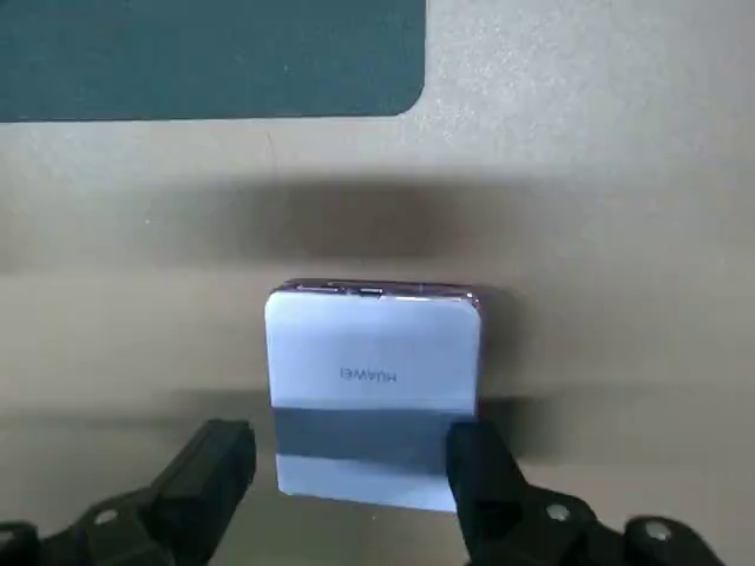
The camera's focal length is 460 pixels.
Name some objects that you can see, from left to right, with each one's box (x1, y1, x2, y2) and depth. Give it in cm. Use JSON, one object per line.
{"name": "dark green mat", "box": [0, 0, 426, 121], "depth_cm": 15.2}
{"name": "white smartphone", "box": [265, 279, 482, 512], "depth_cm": 14.9}

